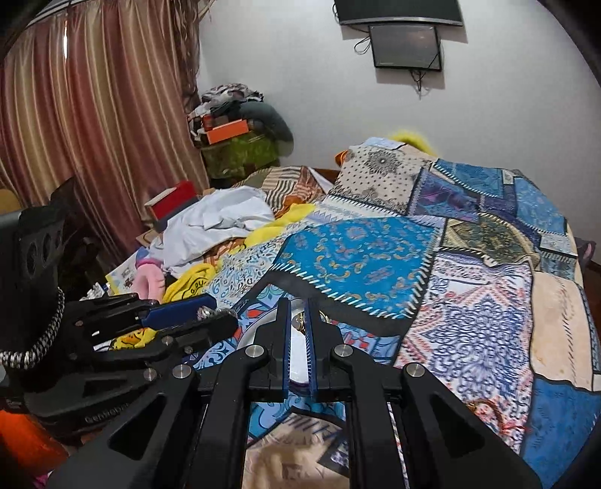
Prompt: Find the depth of the spot at (x=244, y=105). In cm, please. Roughly is fine. Reply in plain English.
Response: 136 cm from the camera.

Prompt: Can you see whether the spot at (x=303, y=398) or the spot at (x=196, y=149) is farther from the camera? Reply in plain English.
Response: The farther one is the spot at (x=196, y=149).

Prompt: the camera and the spot at (x=346, y=267) less than 40 cm apart?
Response: yes

Prompt: Now find how far the spot at (x=465, y=266) is from the spot at (x=162, y=286). In cm, please. Roughly is fine. Reply in plain English.
Response: Estimated: 71 cm.

